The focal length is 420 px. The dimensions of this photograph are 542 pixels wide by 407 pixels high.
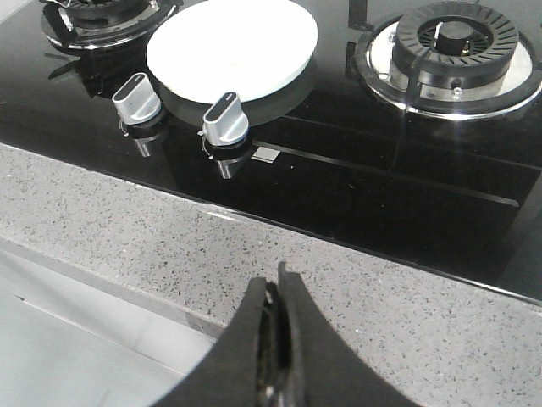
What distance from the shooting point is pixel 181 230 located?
33.9 centimetres

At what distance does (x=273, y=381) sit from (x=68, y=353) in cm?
108.3

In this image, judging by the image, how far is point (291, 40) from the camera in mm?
458

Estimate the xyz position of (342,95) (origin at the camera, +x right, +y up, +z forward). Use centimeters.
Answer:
(7.3, 9.7, 41.2)

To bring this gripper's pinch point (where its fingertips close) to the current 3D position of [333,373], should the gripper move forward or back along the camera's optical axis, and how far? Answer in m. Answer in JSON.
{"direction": "back", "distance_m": 0.047}

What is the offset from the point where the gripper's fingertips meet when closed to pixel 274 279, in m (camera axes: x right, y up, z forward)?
(0.002, -0.030, 0.184)

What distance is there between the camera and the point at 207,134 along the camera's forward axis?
0.364 metres

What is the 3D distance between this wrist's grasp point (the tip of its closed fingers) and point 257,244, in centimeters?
20.8

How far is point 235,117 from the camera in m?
0.372

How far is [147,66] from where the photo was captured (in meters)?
0.479

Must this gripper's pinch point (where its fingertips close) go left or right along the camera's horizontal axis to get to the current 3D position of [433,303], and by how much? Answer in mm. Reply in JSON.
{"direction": "right", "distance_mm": 107}

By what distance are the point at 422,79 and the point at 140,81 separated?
10.43 inches

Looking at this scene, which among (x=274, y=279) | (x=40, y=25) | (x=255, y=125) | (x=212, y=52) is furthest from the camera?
(x=40, y=25)

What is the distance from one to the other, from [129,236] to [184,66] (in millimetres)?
207

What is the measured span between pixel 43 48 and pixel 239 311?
551 millimetres

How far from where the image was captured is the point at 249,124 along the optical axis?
40.1 centimetres

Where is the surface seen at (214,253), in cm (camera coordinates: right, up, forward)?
(-4.2, -4.7, 32.2)

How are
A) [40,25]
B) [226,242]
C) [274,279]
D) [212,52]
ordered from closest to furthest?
1. [274,279]
2. [226,242]
3. [212,52]
4. [40,25]

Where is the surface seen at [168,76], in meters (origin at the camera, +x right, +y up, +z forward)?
(-0.103, 0.121, 0.432)

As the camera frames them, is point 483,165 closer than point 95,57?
Yes

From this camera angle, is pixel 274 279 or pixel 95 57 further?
pixel 95 57

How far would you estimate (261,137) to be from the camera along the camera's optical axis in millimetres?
388

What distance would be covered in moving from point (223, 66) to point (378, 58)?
163 mm

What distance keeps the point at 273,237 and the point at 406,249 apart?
99 mm

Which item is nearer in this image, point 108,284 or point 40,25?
point 108,284

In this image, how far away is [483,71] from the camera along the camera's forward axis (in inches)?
14.75

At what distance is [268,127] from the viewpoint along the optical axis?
39.6 cm
